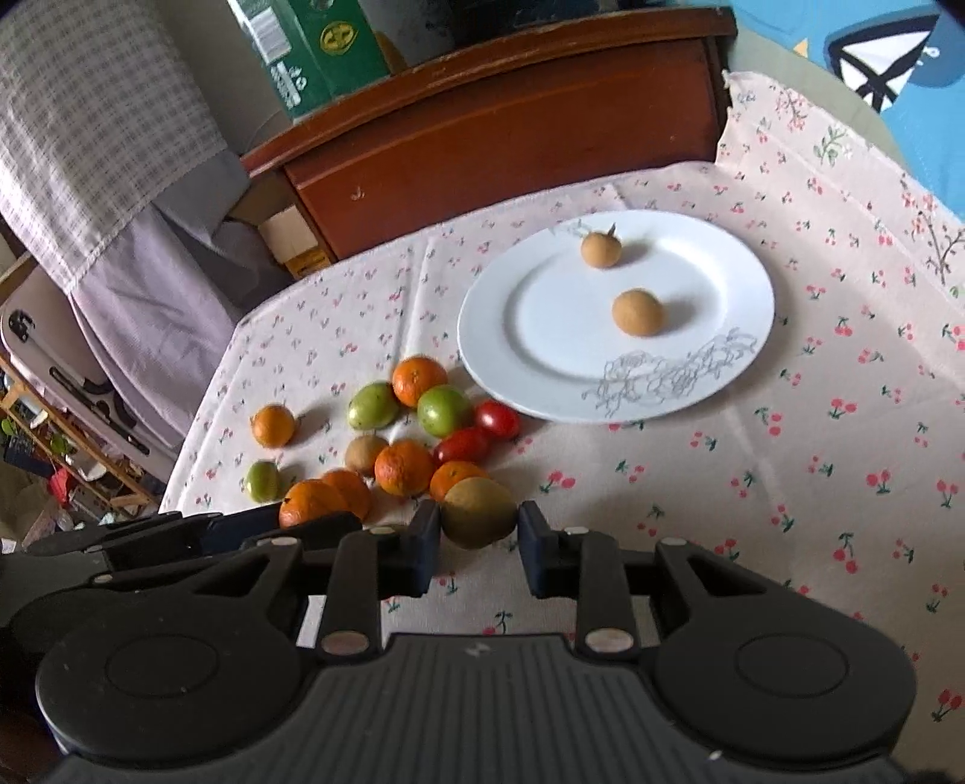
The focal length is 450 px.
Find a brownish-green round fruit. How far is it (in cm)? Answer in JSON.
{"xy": [479, 512], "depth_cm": 13.7}
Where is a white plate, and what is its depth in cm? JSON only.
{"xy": [712, 374], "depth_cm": 20.1}
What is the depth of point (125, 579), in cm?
9.8
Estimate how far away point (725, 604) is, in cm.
6.0
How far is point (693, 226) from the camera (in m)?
0.28
